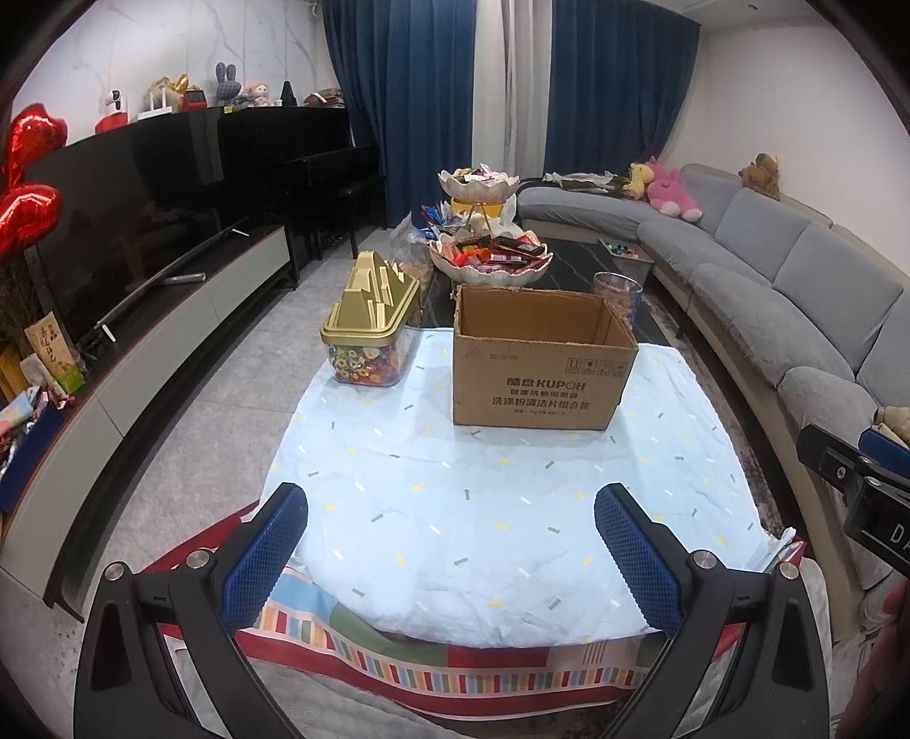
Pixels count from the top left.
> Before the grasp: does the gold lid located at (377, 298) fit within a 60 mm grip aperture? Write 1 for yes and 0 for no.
0
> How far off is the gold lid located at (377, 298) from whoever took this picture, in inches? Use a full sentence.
The depth of the gold lid located at (377, 298) is 20.6 in.
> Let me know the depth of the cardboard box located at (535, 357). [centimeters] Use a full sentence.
The range from the camera to the cardboard box located at (535, 357) is 40.7 cm.
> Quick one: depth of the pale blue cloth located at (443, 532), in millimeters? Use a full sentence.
The pale blue cloth located at (443, 532) appears at a camera distance of 376 mm.
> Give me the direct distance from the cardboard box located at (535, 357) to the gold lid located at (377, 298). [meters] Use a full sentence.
The gold lid located at (377, 298) lies at a distance from the cardboard box located at (535, 357) of about 0.265 m.
